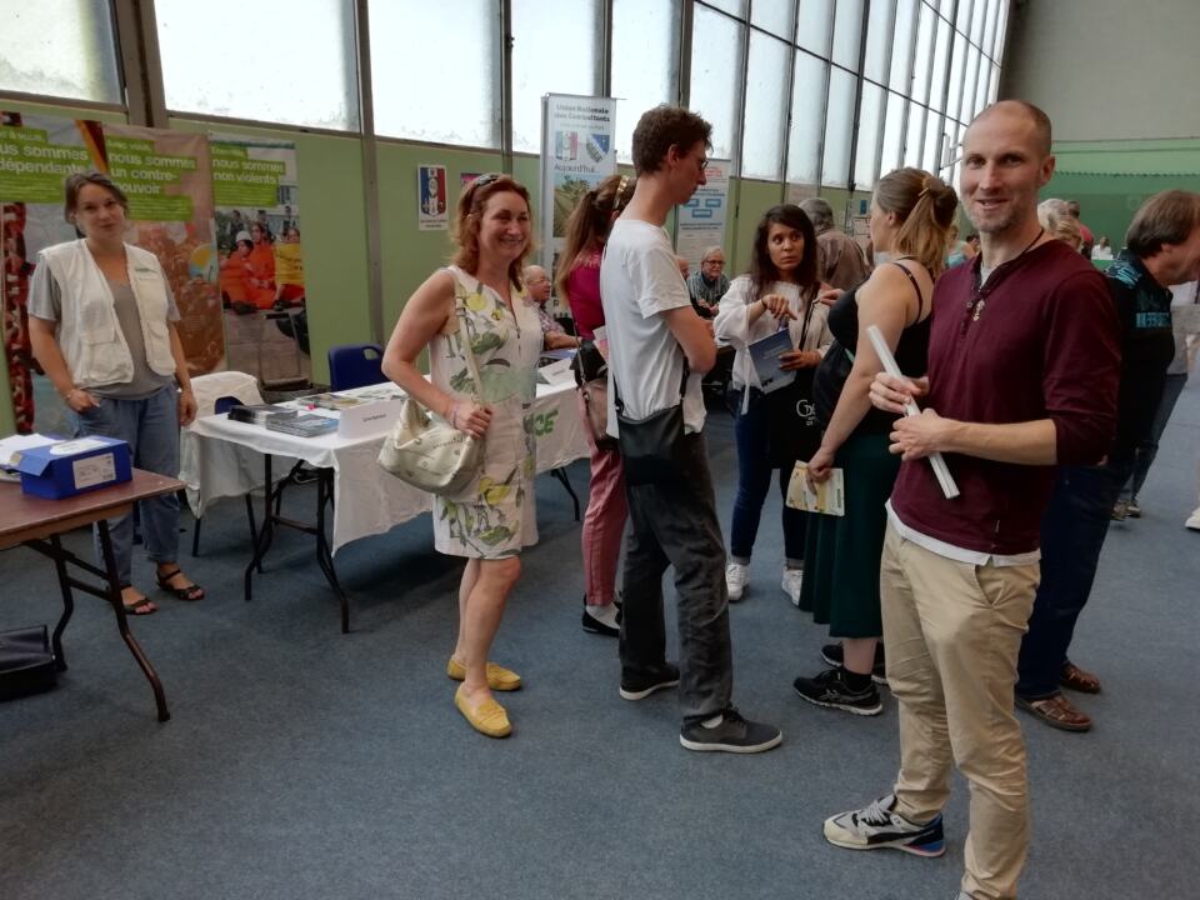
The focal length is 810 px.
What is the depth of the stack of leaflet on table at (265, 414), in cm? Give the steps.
Edge pixels: (227, 413), (296, 414)
Actual span ≈ 25.0 cm
Span in the image = √((296 - 227)² + (414 - 413)²) = 69 px
Depth = focal length × actual span / span in the image = 810 × 25.0 / 69 = 293.5 cm
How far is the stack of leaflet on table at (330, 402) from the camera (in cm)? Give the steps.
Edge pixels: (297, 399), (372, 402)
Actual span ≈ 28.8 cm
Span in the image = √((372 - 297)² + (402 - 399)²) = 75 px
Depth = focal length × actual span / span in the image = 810 × 28.8 / 75 = 311.0 cm
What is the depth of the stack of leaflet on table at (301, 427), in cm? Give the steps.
Edge pixels: (264, 425), (337, 425)
Actual span ≈ 25.2 cm
Span in the image = 337 - 264 = 73 px
Depth = focal length × actual span / span in the image = 810 × 25.2 / 73 = 279.6 cm
